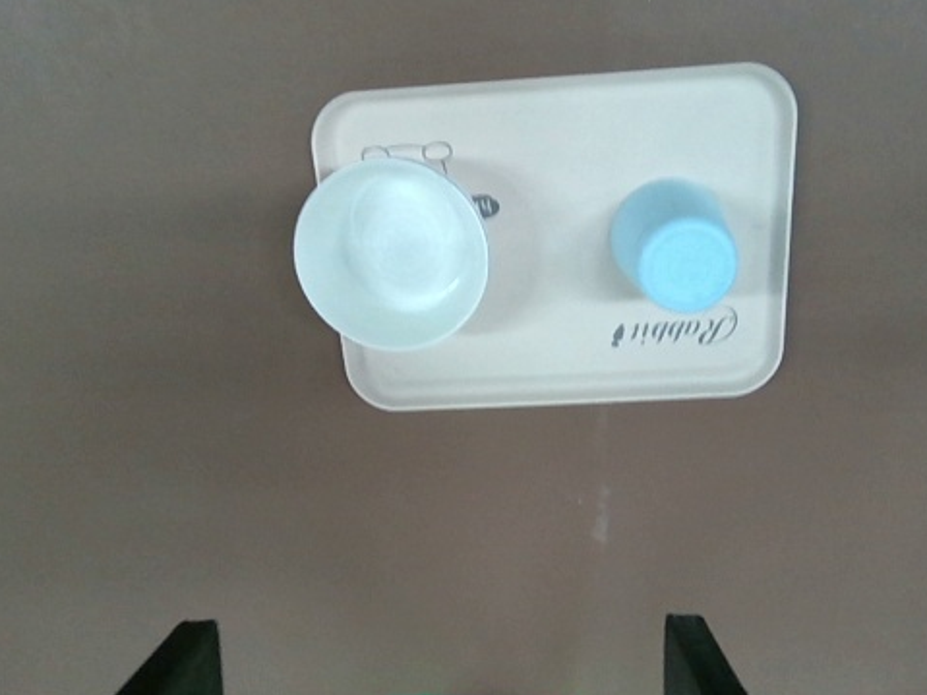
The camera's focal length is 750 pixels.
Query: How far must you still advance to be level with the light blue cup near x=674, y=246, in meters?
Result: About 0.245 meters.
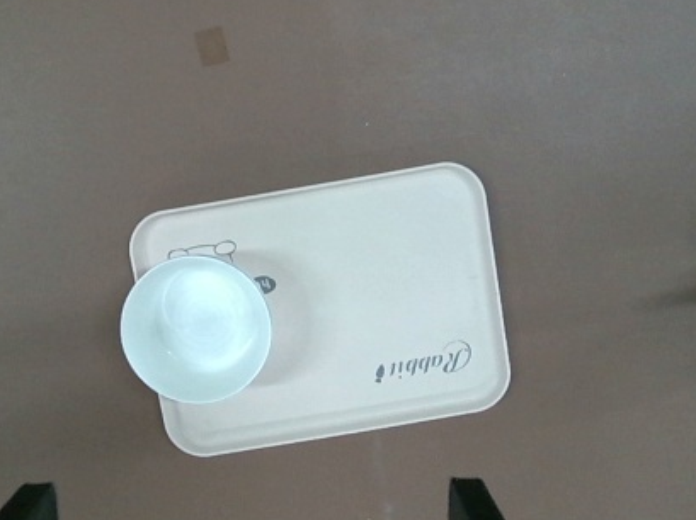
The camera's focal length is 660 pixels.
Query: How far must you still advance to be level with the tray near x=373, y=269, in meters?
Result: About 0.408 meters.
